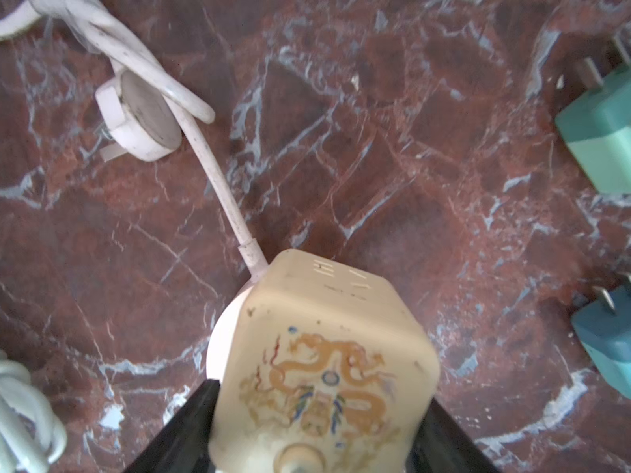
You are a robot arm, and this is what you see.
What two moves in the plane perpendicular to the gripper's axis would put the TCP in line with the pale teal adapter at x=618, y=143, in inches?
5.2 right; 2.8 up
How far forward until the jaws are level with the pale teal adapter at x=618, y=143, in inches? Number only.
2.3
